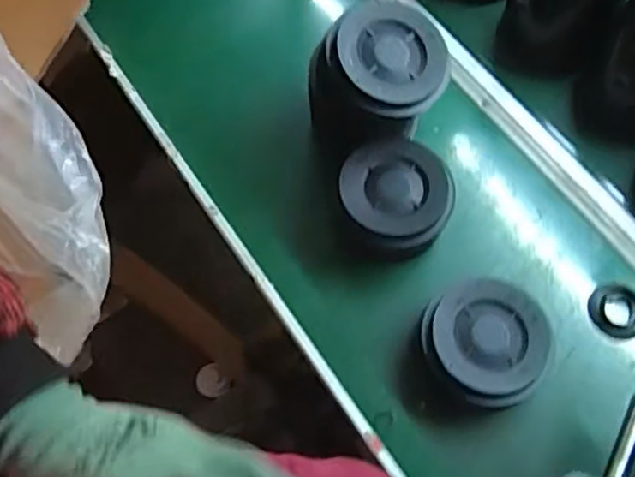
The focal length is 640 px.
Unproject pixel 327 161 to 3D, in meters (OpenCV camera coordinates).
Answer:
(0.012, -0.090, 0.742)

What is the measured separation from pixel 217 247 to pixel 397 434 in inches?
42.02

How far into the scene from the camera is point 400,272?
0.678 meters

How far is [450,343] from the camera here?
0.600 m

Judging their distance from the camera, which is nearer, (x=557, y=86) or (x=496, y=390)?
(x=496, y=390)

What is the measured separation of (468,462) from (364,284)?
0.203 metres

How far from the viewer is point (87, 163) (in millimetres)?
685

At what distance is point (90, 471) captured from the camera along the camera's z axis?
330mm

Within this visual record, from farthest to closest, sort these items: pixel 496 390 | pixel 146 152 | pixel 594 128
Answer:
pixel 146 152, pixel 594 128, pixel 496 390

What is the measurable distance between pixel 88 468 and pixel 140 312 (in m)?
1.345

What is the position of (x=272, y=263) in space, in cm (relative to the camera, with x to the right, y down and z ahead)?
(-4.8, 2.7, 70.8)

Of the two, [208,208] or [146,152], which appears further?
[146,152]

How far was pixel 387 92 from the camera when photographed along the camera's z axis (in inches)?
24.67

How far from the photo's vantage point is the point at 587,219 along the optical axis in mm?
691

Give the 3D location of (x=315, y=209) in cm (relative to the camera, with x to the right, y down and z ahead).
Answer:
(-0.1, -3.3, 72.1)

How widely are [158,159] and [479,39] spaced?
3.273 feet

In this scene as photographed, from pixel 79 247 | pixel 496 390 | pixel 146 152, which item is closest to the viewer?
pixel 496 390

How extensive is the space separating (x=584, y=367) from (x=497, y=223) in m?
0.178

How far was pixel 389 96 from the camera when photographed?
2.045 ft

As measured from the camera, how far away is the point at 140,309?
163.8cm

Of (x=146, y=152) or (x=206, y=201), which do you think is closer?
(x=206, y=201)

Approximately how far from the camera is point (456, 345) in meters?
0.599

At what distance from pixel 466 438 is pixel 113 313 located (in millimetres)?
1222
